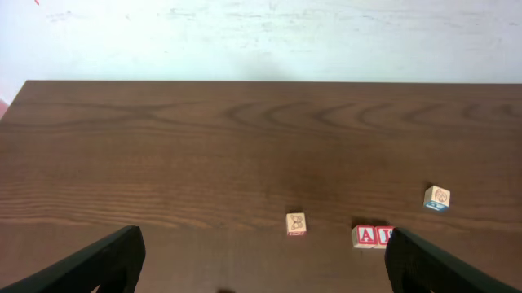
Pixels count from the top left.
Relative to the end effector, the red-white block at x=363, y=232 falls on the right.
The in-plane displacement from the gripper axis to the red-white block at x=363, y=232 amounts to 6.4 inches right and 9.6 inches down.
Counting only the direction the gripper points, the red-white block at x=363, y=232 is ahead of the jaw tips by 10.0 inches.
